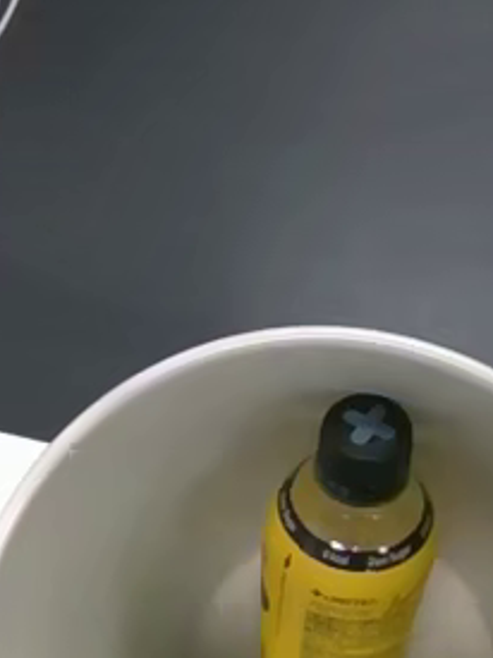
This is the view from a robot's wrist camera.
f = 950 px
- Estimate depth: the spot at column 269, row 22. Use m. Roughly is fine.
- approx. 1.5 m
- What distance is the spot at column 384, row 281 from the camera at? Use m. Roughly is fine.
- approx. 1.3 m
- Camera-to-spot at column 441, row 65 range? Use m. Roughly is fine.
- approx. 1.4 m
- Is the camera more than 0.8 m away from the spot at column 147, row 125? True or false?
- true
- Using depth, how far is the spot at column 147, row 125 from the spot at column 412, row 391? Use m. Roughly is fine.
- approx. 1.2 m
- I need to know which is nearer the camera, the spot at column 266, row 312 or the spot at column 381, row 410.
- the spot at column 381, row 410
